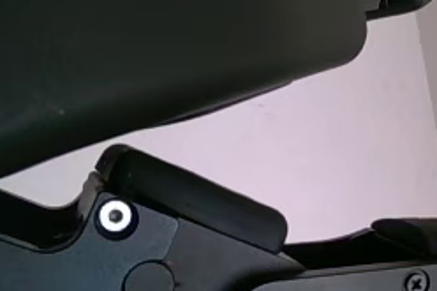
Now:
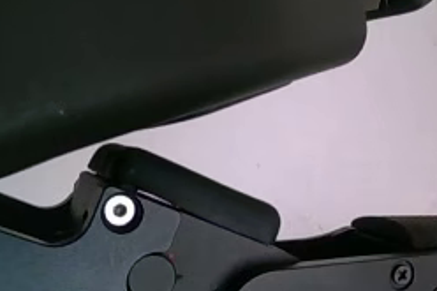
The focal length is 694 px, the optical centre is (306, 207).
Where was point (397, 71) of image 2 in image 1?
[345, 119]
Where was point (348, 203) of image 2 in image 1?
hidden
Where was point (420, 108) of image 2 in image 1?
[368, 152]
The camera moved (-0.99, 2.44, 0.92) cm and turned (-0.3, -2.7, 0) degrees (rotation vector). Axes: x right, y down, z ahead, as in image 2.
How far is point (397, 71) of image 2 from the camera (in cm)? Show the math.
Same point in image 1: (345, 119)
Lens distortion: small
With the camera's turn undone = (345, 119) rotated by (0.3, 2.7, 0) degrees = (378, 115)
Disparity in y = 115 - 71 = 44 px
Pixels from centre = 115 - 207 = -92 px
Depth = (focal length * move down - pixels from centre * move ahead) / disparity = (694 * 2.44 - (-92) * 0.92) / 44 = (1693.36 - (-84.64)) / 44 = 1778 / 44 = 40.4 cm
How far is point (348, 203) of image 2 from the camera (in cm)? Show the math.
Same point in image 1: hidden, so can't triangulate
Depth: about 34.6 cm
